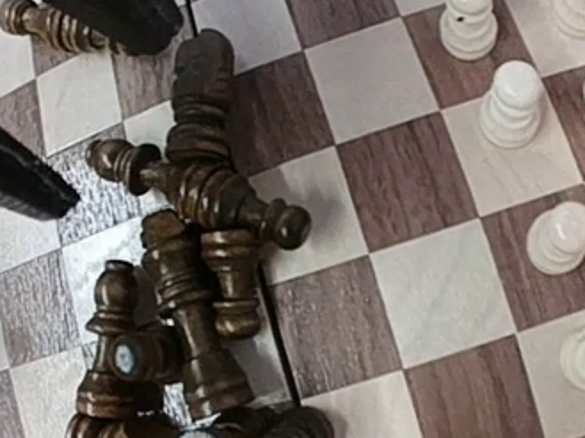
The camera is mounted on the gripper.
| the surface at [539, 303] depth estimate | 143 millimetres |
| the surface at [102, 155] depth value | 164 millimetres |
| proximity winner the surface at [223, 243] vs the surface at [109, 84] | the surface at [223, 243] |
